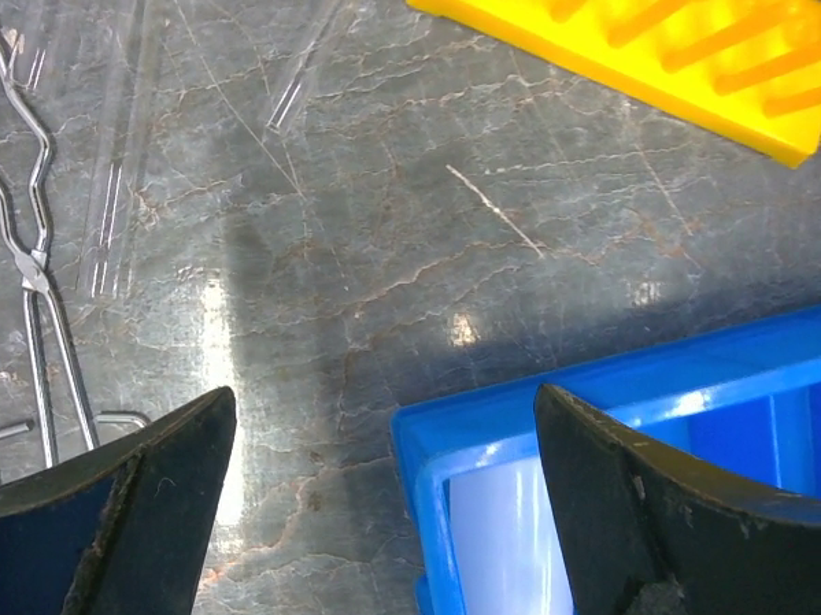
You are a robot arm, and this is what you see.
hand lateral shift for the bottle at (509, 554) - 5.4 centimeters to the right
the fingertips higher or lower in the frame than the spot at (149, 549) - higher
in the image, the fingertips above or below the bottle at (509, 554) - above
